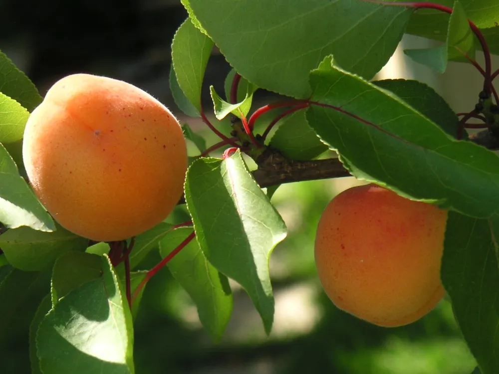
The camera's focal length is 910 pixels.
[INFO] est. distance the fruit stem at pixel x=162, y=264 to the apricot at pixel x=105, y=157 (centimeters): 5
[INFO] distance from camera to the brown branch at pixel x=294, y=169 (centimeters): 28
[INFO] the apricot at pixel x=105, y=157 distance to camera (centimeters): 25
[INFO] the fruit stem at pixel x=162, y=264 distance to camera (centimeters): 29
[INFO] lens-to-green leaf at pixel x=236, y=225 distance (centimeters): 23
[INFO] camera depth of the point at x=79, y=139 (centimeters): 25
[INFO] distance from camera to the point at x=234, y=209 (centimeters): 24
